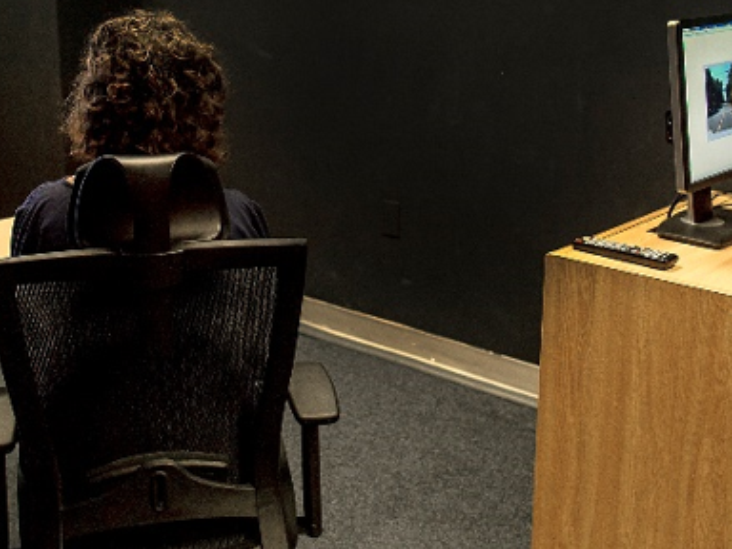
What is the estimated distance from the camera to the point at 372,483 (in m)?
2.95

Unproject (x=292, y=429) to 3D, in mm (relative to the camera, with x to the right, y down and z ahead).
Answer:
(-187, 395, 3211)

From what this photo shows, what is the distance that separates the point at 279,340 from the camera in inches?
71.0

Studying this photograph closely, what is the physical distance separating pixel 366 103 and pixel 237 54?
52cm

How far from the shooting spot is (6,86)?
4.11m

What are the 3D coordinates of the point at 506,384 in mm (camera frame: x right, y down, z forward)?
(390, 302, 3463)

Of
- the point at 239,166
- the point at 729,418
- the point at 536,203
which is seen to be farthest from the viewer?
the point at 239,166

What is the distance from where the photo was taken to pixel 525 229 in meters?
3.35

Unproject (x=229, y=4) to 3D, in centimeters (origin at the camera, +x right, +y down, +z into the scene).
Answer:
(-43, -85, 384)

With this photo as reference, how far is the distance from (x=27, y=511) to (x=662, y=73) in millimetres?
1879

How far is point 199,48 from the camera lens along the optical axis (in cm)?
196

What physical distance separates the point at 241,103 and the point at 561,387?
1971 millimetres

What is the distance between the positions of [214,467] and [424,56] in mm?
1864

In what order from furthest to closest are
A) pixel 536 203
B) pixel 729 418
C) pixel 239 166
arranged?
pixel 239 166 > pixel 536 203 > pixel 729 418

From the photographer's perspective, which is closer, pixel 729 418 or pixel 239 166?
pixel 729 418

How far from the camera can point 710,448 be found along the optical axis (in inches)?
82.9

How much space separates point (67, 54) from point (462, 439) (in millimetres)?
1772

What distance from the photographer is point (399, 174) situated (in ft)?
11.8

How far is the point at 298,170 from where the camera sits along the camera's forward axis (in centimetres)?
385

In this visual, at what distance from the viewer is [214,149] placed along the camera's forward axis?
201 cm

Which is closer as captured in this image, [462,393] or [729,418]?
[729,418]

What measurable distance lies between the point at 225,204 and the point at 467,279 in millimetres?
1781

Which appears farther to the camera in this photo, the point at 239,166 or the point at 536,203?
the point at 239,166
